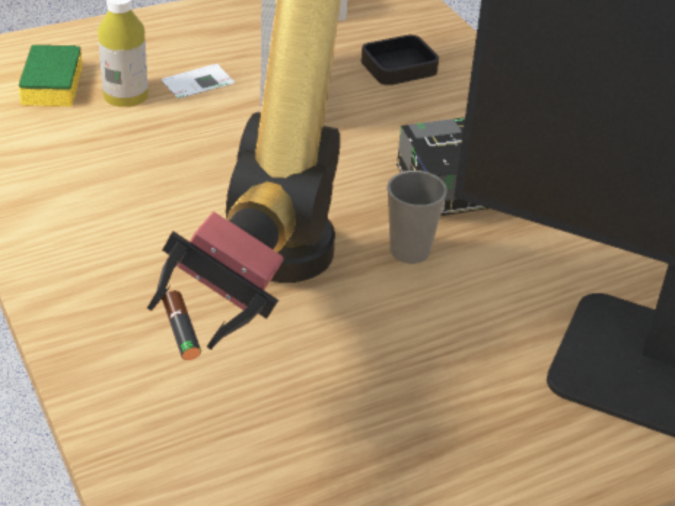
The z-distance from the camera to the monitor at [648, 161] is 4 ft.
The Euclidean distance from point [139, 197] to the monitor at [648, 161] measures 2 ft.
Between the cup at [413, 219] and the bottle at [123, 54], the nearer to the camera turns out to be the cup.
